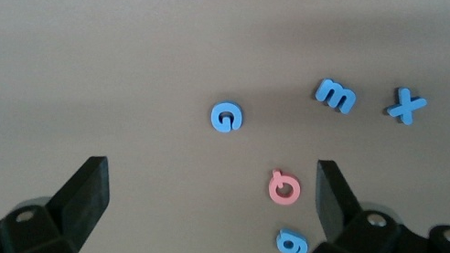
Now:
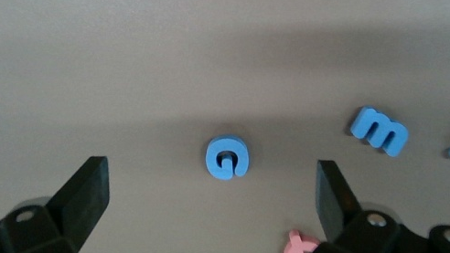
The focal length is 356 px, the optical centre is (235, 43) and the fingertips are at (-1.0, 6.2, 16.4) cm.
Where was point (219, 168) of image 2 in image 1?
[220, 124]
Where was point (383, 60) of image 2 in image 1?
[338, 44]
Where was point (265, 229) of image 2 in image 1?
[255, 168]
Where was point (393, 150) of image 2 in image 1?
[345, 109]
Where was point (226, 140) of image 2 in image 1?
[225, 104]
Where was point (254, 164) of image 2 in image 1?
[246, 121]
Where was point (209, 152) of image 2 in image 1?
[213, 112]
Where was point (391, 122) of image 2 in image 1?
[343, 89]
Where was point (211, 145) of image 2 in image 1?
[214, 108]
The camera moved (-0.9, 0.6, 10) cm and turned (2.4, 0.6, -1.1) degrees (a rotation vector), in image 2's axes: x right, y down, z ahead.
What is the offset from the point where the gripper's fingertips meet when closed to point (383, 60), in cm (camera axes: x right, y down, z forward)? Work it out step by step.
Same point in image 1: (338, 44)
Lens distortion: small
Corrected for the turn = (338, 44) rotated by (-2.4, -0.6, 1.1) degrees = (334, 61)
Disparity in x = 334 − 383 = -49 px
Pixels from centre = 334 − 235 = 99 px
Depth = (focal length × move right − pixels from centre × move ahead) ÷ disparity = (356 × (-0.9) − 99 × 10) ÷ (-49) = (-320.4 − 990) ÷ (-49) = -1310.4 ÷ (-49) = 26.7 cm
Right of the camera = (x − centre x) × depth ÷ focal length = (383 − 235) × 26.7 ÷ 356 = 11.1 cm
Down from the camera = (y − centre y) × depth ÷ focal length = (60 − 43) × 26.7 ÷ 356 = 1.3 cm
Offset = (right, down, depth) − fingertips = (11.1, 1.3, 26.7) − (-1.0, 6.2, 16.4) = (12.1, -4.9, 10.3) cm
Between the fingers? no
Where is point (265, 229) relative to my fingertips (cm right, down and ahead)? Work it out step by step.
Same point in image 1: (255, 168)
Lens distortion: small
Corrected for the turn = (255, 168) rotated by (-2.4, -0.6, 1.1) degrees = (249, 185)
Disparity in y = 185 − 229 = -44 px
Pixels from centre = 185 − 43 = 142 px
Depth = (focal length × move down − pixels from centre × move ahead) ÷ disparity = (356 × 0.6 − 142 × 10) ÷ (-44) = (213.6 − 1420) ÷ (-44) = -1206.4 ÷ (-44) = 27.4 cm
Right of the camera ≈ 2.4 cm
Down from the camera ≈ 14.5 cm
Offset = (right, down, depth) − fingertips = (2.4, 14.5, 27.4) − (-1.0, 6.2, 16.4) = (3.4, 8.3, 11.0) cm
Between the fingers? no
